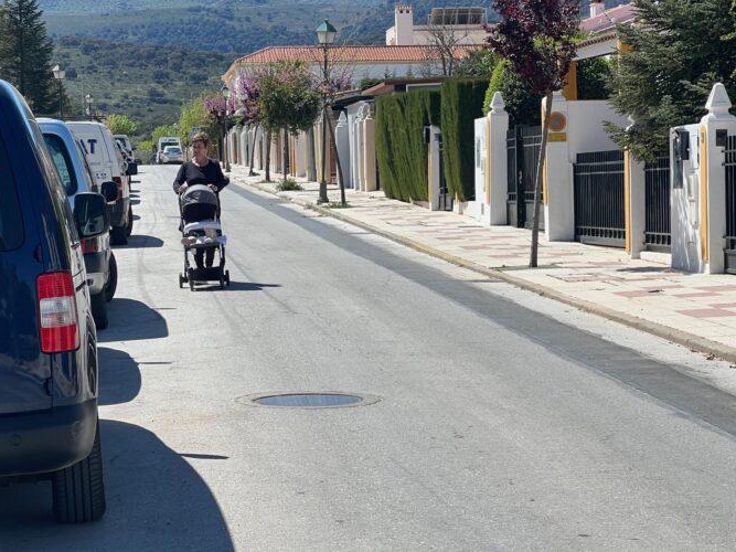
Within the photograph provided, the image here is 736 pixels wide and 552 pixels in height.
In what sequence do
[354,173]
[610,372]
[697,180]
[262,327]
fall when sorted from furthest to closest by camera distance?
[354,173]
[697,180]
[262,327]
[610,372]

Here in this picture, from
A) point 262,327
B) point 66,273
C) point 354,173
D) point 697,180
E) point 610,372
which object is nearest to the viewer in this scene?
point 66,273

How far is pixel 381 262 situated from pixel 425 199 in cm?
1617

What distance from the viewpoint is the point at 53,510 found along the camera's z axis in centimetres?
643

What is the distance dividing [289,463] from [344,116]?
48327 millimetres

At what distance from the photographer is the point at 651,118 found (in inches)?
819

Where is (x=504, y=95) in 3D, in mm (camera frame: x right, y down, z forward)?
(3073, -4051, 30256)

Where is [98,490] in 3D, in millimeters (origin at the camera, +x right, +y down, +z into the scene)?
(-1282, 1022, 6411)

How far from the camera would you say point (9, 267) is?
5681 mm

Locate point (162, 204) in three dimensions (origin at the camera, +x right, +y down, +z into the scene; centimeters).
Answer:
(-634, -220, 4158)

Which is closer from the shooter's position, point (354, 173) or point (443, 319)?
point (443, 319)

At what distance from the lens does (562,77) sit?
1990 cm

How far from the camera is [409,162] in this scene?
39128 millimetres

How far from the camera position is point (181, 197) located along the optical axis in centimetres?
1735

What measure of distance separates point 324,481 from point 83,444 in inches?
66.3

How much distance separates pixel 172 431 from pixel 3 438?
296 cm

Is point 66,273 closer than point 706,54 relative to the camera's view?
Yes

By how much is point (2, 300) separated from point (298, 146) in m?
61.6

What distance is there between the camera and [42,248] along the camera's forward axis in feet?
18.8

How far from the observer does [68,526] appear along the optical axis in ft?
20.9

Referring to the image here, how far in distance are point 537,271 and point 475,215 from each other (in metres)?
12.6

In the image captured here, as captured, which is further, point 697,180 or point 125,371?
point 697,180

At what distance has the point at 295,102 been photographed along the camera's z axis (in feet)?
171
